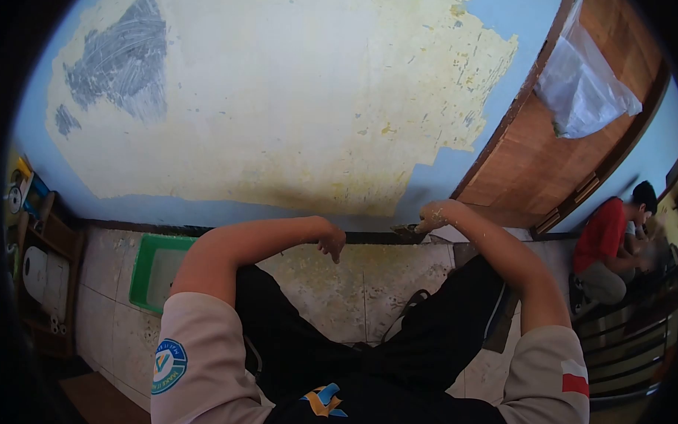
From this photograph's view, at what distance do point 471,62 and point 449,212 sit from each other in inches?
12.13

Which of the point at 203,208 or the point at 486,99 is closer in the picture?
the point at 486,99

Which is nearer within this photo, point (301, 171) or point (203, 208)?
point (301, 171)

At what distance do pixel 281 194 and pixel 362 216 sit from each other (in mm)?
271

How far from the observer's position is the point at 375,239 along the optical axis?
4.454ft

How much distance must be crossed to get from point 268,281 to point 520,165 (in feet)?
2.933

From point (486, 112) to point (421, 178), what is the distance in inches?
9.82

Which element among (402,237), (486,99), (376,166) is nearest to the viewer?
(486,99)

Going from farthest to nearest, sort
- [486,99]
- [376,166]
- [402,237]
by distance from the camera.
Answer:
1. [402,237]
2. [376,166]
3. [486,99]

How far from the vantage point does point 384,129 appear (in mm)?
438

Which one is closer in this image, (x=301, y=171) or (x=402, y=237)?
(x=301, y=171)

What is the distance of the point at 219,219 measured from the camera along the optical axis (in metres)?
0.734

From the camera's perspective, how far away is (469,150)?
0.477 metres

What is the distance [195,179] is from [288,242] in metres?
0.386

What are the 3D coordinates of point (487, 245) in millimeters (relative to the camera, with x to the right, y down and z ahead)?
(263, 59, 339)

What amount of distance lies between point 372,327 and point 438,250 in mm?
454

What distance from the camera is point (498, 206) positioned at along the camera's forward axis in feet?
2.976

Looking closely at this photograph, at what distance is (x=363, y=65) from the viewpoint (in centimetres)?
31.8

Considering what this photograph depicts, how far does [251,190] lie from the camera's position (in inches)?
23.97

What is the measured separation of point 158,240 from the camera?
2.321 ft

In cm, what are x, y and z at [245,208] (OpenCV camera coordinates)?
(-30.0, -1.1, 68.9)

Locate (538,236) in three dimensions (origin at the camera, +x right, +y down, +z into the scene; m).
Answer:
(1.191, 0.142, 0.972)

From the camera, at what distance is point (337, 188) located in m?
0.611
